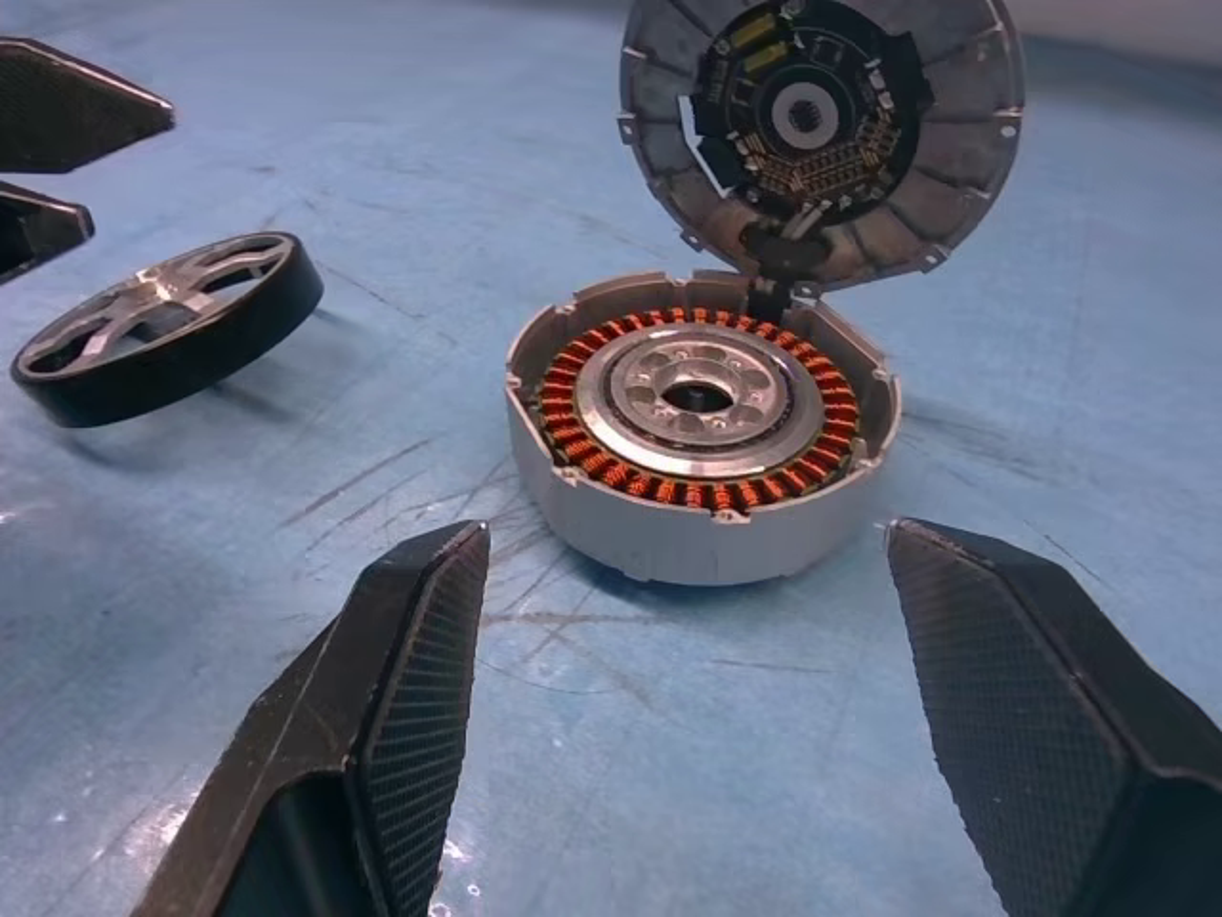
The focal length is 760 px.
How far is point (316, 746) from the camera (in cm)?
6.2
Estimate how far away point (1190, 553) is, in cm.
18.7
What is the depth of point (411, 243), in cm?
29.3
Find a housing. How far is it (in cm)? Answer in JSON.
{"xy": [705, 430], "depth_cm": 17.8}
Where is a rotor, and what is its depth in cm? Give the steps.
Position in the image: (168, 325)
Edges: (35, 398), (310, 261)
Span in pixels = √((310 − 35)² + (398 − 261)²) = 307 px
True span ≈ 7.8 cm
Depth = focal length × true span ÷ span in pixels = 760 × 7.8 ÷ 307 = 19.3 cm
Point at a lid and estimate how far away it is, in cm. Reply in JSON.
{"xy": [821, 134], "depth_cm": 17.6}
